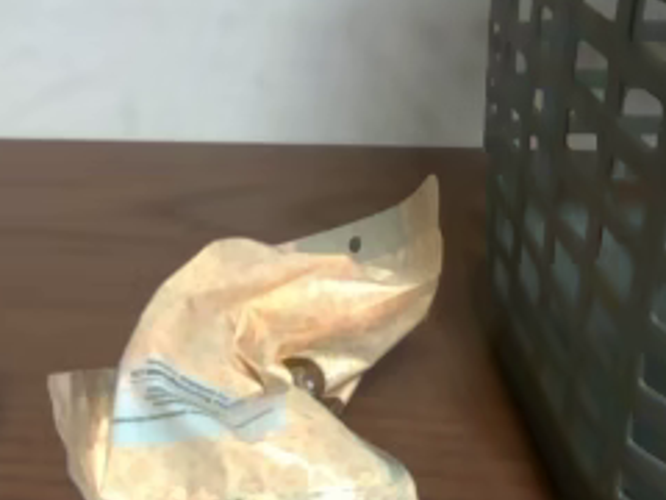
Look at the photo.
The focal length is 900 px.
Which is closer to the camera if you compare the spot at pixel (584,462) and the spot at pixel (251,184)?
spot at pixel (584,462)
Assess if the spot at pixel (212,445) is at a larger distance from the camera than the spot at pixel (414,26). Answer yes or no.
No.
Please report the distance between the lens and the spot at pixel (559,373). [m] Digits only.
0.337
